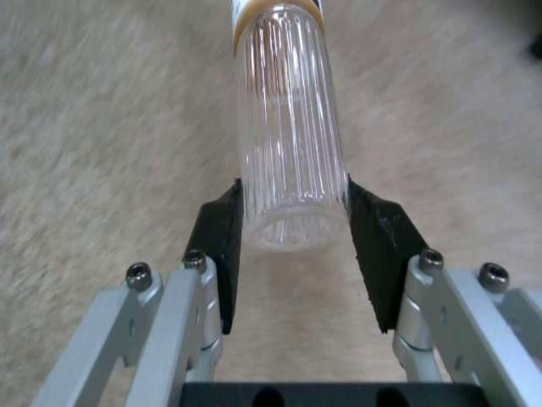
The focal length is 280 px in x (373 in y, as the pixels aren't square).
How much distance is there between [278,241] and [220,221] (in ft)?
0.127

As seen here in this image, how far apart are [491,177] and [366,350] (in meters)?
0.196

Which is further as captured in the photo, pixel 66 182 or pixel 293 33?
pixel 66 182

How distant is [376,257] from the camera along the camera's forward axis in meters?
0.099

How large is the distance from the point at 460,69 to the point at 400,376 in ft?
0.930

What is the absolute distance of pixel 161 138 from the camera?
203 mm

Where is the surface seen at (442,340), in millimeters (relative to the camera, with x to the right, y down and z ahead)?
(45, 28, 72)

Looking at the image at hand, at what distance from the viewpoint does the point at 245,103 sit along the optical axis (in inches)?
5.03

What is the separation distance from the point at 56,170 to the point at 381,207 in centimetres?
19.6

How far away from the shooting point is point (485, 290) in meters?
0.068

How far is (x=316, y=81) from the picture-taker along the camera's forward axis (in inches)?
4.97

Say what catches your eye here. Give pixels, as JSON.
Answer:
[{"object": "small ribbed clear plastic bottle", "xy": [288, 124]}]

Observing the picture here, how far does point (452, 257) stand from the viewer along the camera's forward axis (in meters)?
0.218

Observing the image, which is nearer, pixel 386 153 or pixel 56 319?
pixel 56 319

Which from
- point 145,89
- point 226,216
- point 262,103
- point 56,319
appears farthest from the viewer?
point 145,89

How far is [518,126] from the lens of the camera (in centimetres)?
30.4

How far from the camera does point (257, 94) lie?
0.409ft

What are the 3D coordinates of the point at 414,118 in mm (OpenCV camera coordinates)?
(142, -61, 273)
